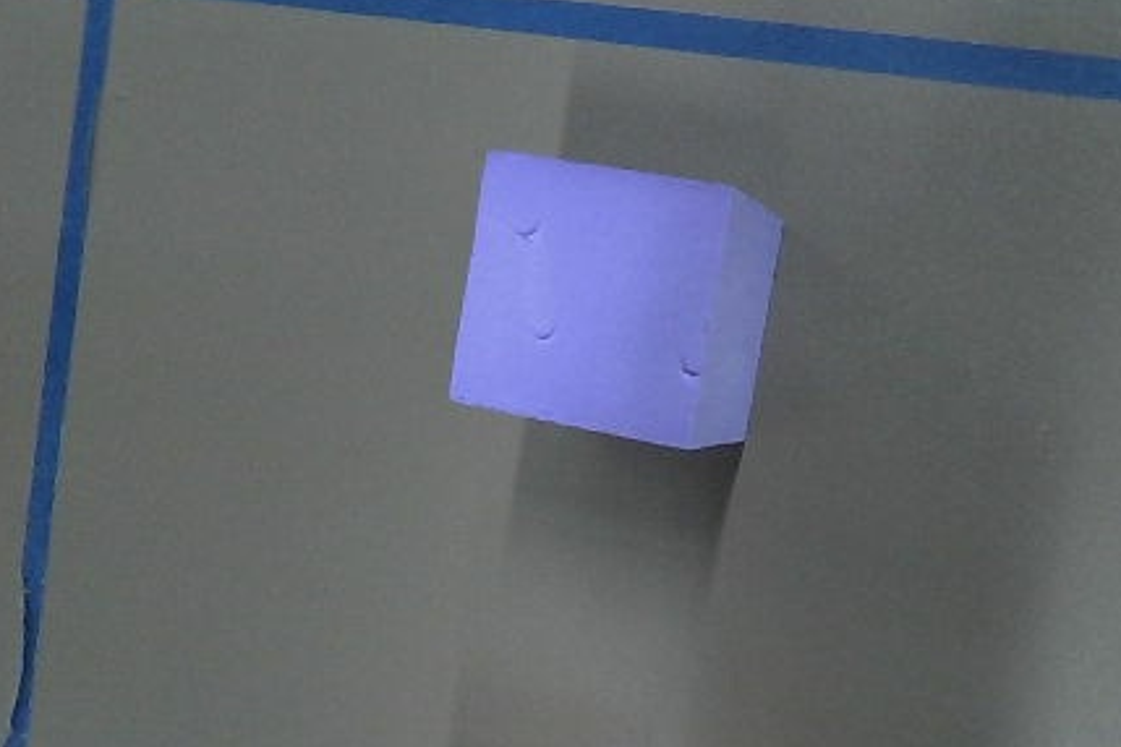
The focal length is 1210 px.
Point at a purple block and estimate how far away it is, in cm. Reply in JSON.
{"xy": [617, 288], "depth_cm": 27.6}
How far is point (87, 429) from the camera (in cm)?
38.9
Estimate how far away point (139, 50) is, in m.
0.373
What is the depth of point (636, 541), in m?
0.342
